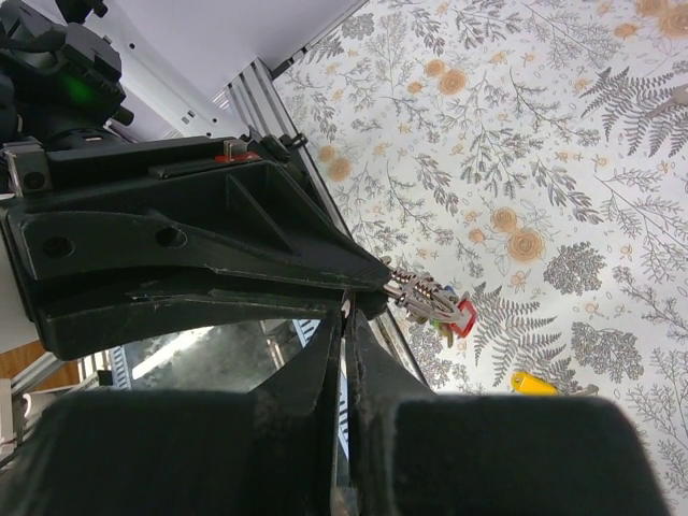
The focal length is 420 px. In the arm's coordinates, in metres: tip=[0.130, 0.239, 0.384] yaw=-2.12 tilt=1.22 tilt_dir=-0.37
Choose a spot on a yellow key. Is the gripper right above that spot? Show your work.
Yellow key: at (524, 382)
Going straight down, the gripper lands at: (499, 369)
Gap right in the picture ≈ 0.024 m
Gap up in the picture ≈ -0.013 m
Picture right, in the arm's axes = (cos(yaw), sin(yaw)) = (cos(-2.12), sin(-2.12)) = (-0.522, -0.853)
Picture up, in the arm's axes = (-sin(yaw), cos(yaw)) = (0.853, -0.522)
Move = gap right * picture right + gap up * picture up = 0.024 * (-0.522, -0.853) + (-0.013) * (0.853, -0.522) = (-0.024, -0.014) m
New position = tip + move = (0.130, 0.239) + (-0.024, -0.014) = (0.106, 0.225) m
Distance to move = sqrt((-0.024)^2 + (-0.014)^2) = 0.028 m
Lined up (within 0.02 m)? 0.028 >= 0.02, so no
